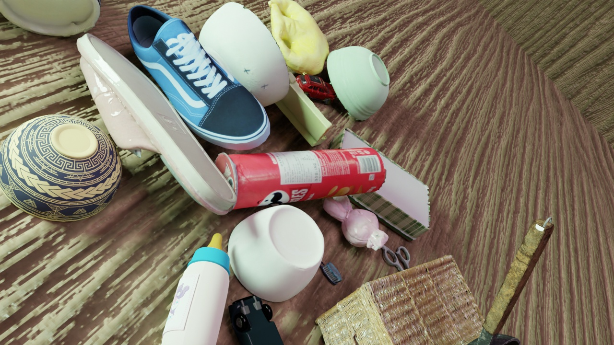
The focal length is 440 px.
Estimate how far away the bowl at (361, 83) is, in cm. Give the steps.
Opposite edges: (358, 46), (358, 120)
Physical span across the view ≈ 14.5 cm
Apparent span = 120 - 46 = 74 px
Distance from the camera = focal length · physical span / apparent span = 440 · 14.5 / 74 = 86.2 cm
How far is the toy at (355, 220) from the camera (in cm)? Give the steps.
Opposite edges: (338, 196), (377, 249)
Physical span across the view ≈ 10.0 cm
Apparent span = √((377 - 338)² + (249 - 196)²) = 66 px
Distance from the camera = focal length · physical span / apparent span = 440 · 10.0 / 66 = 66.7 cm
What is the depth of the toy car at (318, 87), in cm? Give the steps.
Opposite edges: (297, 75), (333, 99)
Physical span across the view ≈ 8.0 cm
Apparent span = √((333 - 297)² + (99 - 75)²) = 43 px
Distance from the camera = focal length · physical span / apparent span = 440 · 8.0 / 43 = 81.9 cm
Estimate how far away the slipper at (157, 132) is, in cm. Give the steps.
Opposite edges: (83, 35), (218, 214)
Physical span across the view ≈ 25.4 cm
Apparent span = √((218 - 83)² + (214 - 35)²) = 224 px
Distance from the camera = focal length · physical span / apparent span = 440 · 25.4 / 224 = 49.9 cm
